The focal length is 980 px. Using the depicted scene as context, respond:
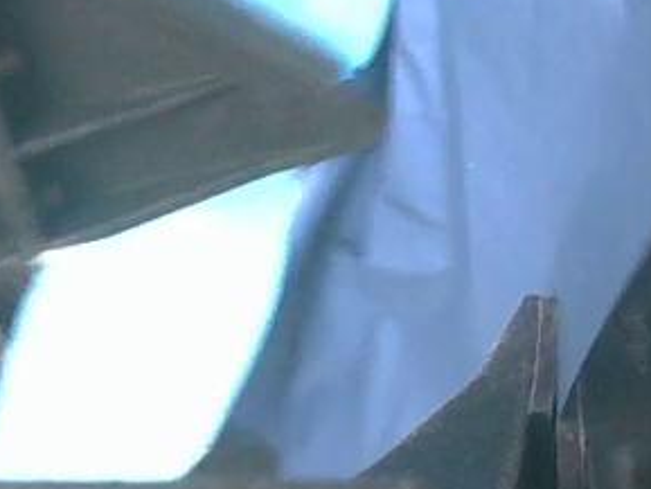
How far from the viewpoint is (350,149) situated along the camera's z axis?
9.33 inches

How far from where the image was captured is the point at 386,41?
0.784 ft

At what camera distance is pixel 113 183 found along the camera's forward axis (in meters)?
0.227

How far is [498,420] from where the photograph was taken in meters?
0.093

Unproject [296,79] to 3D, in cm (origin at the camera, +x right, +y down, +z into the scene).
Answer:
(-0.6, -3.7, 22.4)

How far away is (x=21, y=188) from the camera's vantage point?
0.212 metres

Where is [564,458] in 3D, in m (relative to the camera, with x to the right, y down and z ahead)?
(0.021, 0.019, 0.086)

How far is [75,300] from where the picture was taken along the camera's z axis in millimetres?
282

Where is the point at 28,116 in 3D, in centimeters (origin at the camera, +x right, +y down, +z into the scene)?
(-5.7, -2.6, 21.2)

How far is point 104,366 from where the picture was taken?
283 mm

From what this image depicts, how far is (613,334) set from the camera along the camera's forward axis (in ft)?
1.039

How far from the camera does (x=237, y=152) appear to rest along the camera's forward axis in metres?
0.230
